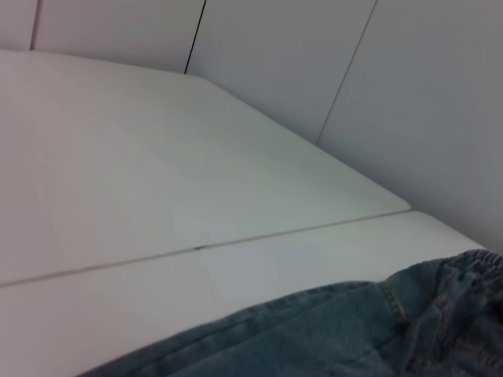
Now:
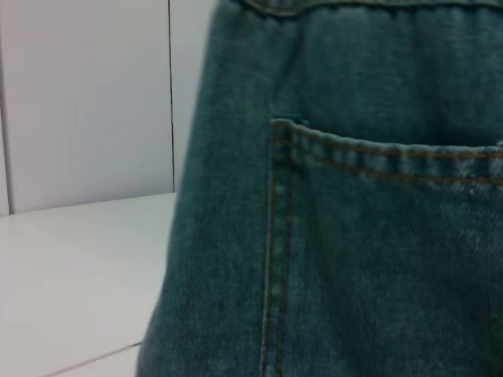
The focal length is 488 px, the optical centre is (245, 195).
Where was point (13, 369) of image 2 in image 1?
[99, 244]
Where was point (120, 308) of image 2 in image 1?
[175, 204]
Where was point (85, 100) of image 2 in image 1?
out of view
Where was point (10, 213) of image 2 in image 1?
[31, 49]
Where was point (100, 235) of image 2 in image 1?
[131, 109]
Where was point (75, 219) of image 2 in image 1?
[101, 81]
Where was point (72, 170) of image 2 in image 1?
[100, 22]
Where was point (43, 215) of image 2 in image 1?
[66, 63]
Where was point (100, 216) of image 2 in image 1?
[125, 85]
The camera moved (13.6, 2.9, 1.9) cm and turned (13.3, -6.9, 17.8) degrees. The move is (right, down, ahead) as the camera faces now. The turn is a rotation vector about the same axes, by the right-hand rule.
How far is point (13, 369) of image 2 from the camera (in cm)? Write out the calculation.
Same point in image 1: (99, 244)
Lens distortion: small
Without the rotation = (99, 244) rotated by (-13.3, 6.9, -17.8) degrees = (194, 394)
Disparity in x = 194 - 13 = 181 px
Pixels from centre = 194 - 245 = -51 px
Depth = (focal length * move right - pixels from centre * move ahead) / disparity = (488 * 13.6 - (-51) * 1.9) / 181 = (6636.8 - (-96.9)) / 181 = 6733.7 / 181 = 37.2 cm
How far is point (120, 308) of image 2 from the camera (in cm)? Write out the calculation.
Same point in image 1: (175, 204)
Lens distortion: small
Without the rotation = (175, 204) rotated by (-13.3, 6.9, -17.8) degrees = (256, 330)
Disparity in x = 256 - 120 = 136 px
Pixels from centre = 256 - 245 = 11 px
Depth = (focal length * move right - pixels from centre * move ahead) / disparity = (488 * 13.6 - 11 * 1.9) / 136 = (6636.8 - 20.9) / 136 = 6615.9 / 136 = 48.6 cm
